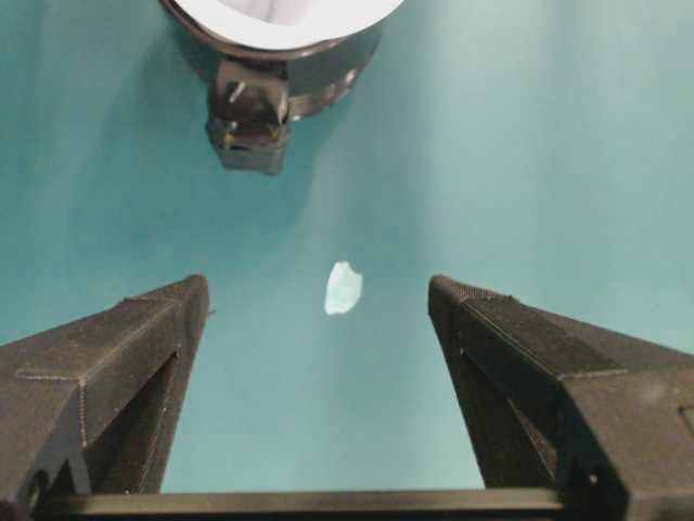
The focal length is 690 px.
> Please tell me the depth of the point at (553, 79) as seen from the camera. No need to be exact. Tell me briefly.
About 10 inches.
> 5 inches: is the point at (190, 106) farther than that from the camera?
yes
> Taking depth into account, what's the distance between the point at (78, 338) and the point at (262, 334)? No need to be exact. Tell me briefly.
Looks like 5 inches.
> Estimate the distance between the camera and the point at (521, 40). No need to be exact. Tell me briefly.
Depth: 10 inches.
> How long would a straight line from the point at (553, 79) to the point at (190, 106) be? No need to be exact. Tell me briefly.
Straight line: 5 inches.
